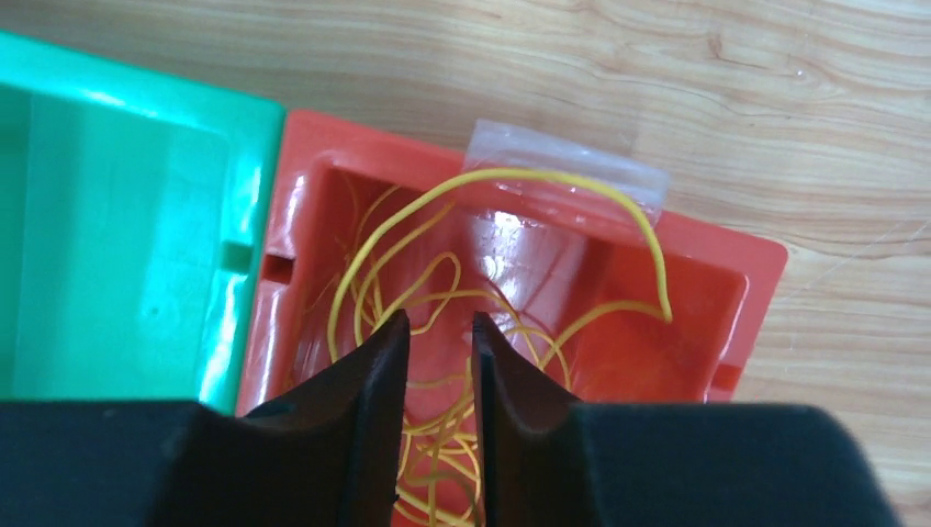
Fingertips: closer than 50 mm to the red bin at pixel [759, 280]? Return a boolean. False
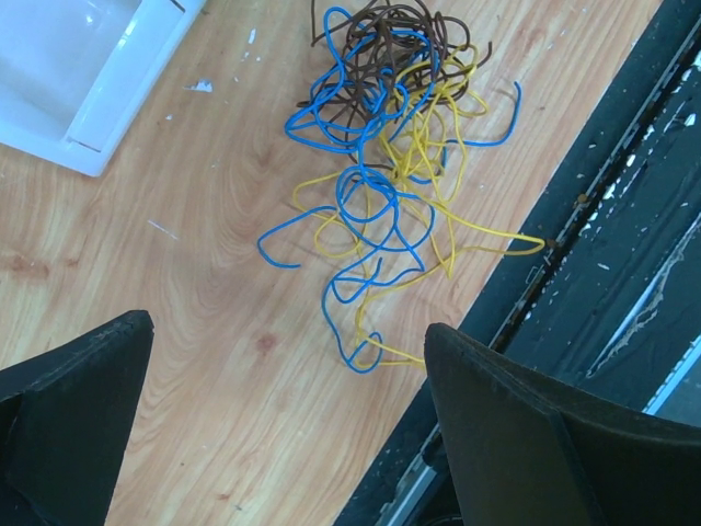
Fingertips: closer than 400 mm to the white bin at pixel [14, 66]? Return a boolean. True
